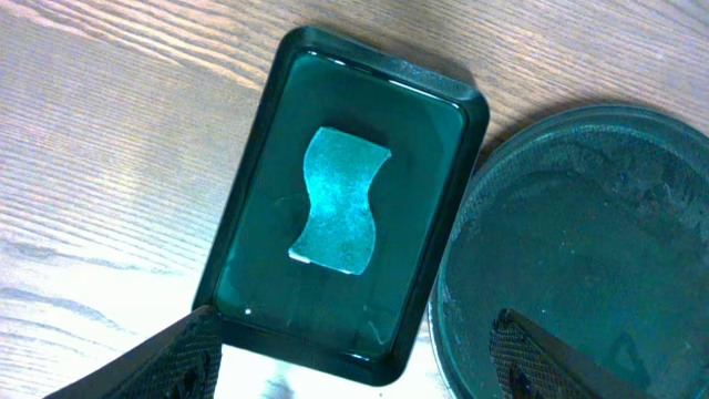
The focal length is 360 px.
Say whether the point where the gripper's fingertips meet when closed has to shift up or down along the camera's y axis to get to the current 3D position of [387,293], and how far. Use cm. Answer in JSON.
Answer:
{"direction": "down", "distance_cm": 5.4}

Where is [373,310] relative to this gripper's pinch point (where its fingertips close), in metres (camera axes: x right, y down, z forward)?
(0.017, 0.071, 0.245)

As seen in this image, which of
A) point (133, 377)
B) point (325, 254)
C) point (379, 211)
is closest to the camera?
point (133, 377)

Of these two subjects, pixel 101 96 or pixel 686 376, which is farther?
pixel 686 376

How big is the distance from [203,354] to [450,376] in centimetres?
31.1

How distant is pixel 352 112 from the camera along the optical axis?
33.4cm

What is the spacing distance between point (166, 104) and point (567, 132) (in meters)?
0.379

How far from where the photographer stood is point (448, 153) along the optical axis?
34.3 cm

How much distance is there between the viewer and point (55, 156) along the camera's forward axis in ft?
1.030

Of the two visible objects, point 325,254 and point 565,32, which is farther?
point 565,32

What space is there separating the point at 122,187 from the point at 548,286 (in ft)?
1.358

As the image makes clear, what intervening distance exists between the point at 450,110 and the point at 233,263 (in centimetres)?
24.7

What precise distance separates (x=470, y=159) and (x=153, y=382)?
29.3 cm

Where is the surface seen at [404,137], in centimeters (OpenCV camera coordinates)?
(4.5, -5.8, 33.9)

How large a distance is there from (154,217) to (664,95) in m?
0.514

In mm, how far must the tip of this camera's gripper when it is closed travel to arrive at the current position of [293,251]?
219

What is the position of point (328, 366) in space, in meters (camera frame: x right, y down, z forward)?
(-0.025, 0.145, 0.314)

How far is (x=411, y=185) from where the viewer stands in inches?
13.42

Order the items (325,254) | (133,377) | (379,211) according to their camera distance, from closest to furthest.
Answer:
(133,377), (325,254), (379,211)

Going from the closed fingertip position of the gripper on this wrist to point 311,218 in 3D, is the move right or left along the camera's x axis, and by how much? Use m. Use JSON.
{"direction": "left", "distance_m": 0.037}

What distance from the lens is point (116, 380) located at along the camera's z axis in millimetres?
64

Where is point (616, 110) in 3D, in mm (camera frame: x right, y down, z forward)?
(254, -88, 348)

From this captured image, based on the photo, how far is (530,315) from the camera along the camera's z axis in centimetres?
35.5

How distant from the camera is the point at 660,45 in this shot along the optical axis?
0.363 meters

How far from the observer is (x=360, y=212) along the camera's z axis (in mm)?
310

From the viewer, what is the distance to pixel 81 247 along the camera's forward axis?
31.8 cm
